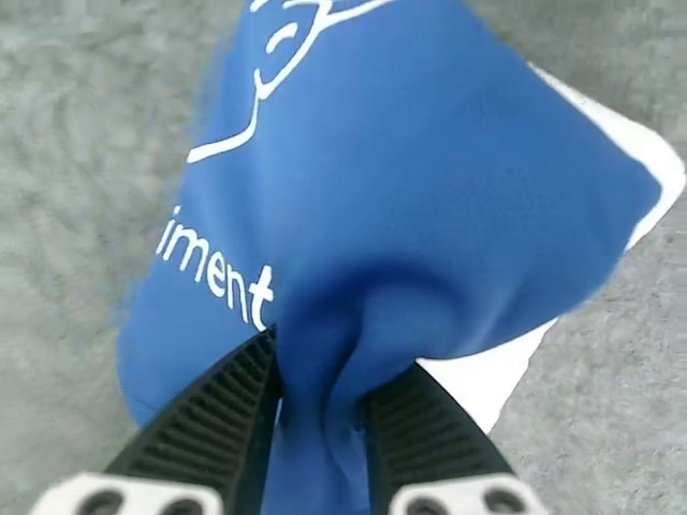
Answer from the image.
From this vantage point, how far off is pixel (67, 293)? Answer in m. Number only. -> 0.212
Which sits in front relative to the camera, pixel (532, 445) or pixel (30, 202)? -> pixel (30, 202)
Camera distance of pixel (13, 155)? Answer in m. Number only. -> 0.195
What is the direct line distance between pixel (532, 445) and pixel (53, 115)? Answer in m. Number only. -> 0.276
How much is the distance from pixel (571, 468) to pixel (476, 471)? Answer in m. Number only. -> 0.224
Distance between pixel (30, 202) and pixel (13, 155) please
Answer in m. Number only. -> 0.020
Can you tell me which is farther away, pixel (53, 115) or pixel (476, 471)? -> pixel (53, 115)
